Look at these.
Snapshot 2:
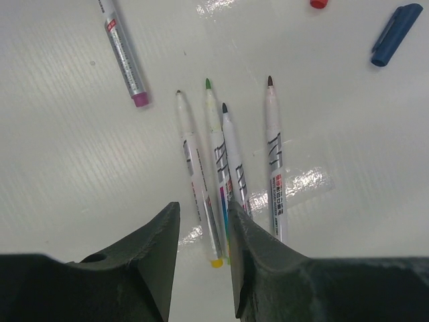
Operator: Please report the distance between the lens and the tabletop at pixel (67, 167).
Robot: 17.9 centimeters
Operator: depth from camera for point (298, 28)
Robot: 17.6 centimeters
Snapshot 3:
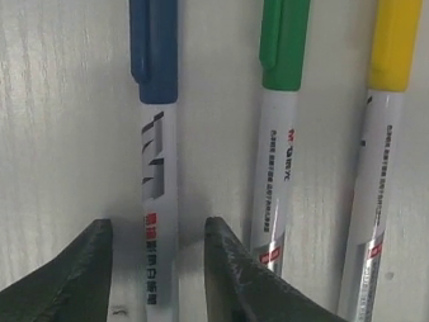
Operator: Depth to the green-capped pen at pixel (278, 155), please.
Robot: 14.3 centimeters
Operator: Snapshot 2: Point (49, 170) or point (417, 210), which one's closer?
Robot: point (49, 170)
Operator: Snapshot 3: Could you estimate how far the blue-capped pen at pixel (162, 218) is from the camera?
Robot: 14.0 centimeters
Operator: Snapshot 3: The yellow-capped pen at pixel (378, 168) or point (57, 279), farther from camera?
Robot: the yellow-capped pen at pixel (378, 168)
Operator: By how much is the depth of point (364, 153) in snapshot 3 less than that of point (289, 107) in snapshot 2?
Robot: 3.5 centimeters
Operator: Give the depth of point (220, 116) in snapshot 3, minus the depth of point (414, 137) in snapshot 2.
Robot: -5.2 centimeters
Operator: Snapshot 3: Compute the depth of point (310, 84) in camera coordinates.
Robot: 14.6 centimeters
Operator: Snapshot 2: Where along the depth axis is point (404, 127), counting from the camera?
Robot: 19.4 centimeters
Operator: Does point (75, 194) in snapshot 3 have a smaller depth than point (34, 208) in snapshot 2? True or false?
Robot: true
